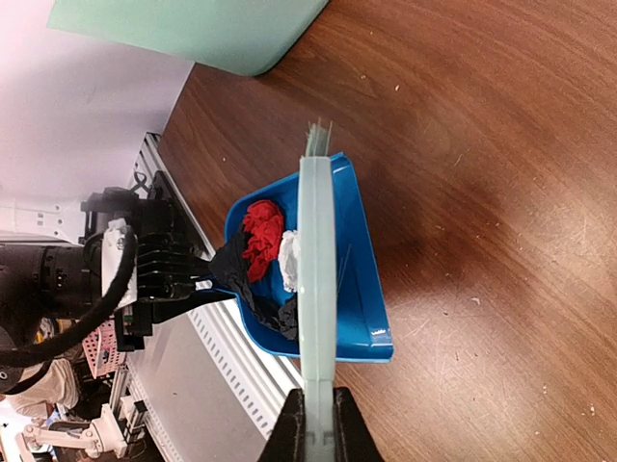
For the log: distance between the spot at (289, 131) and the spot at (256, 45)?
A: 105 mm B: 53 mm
A
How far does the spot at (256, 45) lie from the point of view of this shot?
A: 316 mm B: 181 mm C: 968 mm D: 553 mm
A
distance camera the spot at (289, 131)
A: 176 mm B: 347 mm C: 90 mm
B
